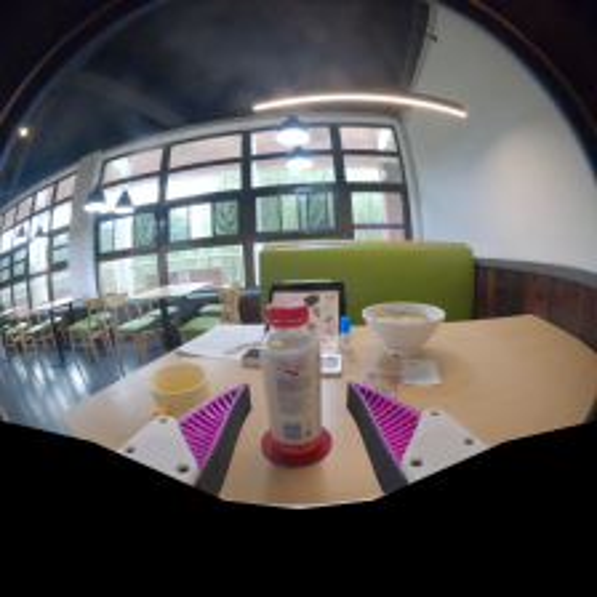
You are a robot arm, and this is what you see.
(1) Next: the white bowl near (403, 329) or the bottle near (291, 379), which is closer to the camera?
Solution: bottle
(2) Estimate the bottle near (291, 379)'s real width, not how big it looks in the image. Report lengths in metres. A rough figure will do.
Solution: 0.05
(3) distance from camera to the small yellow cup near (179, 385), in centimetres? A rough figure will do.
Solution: 29
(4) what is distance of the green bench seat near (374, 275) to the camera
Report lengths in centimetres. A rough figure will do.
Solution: 123
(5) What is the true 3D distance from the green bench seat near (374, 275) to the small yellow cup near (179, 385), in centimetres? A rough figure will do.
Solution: 113
